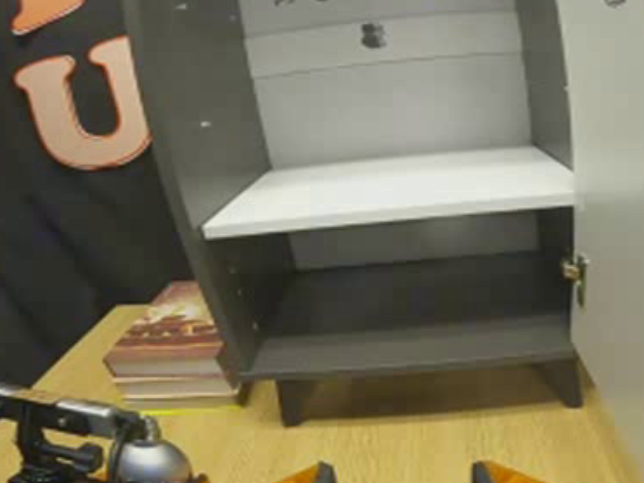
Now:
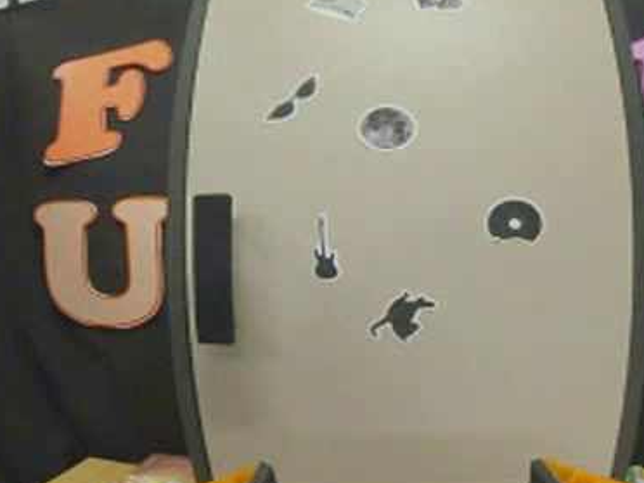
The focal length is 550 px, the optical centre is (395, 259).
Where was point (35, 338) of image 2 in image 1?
[42, 200]
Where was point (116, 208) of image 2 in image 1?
[93, 54]
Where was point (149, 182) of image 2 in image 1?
[117, 28]
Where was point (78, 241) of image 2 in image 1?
[62, 93]
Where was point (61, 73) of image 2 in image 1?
out of view
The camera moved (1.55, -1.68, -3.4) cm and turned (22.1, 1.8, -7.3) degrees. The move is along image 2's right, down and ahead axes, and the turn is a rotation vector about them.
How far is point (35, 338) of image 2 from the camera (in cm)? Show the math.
In image 1: (42, 200)
Lens distortion: too large to triangulate
Depth by eye: about 103.5 cm
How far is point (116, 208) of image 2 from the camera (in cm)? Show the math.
In image 1: (93, 54)
Lens distortion: too large to triangulate
Depth by eye: about 104.1 cm
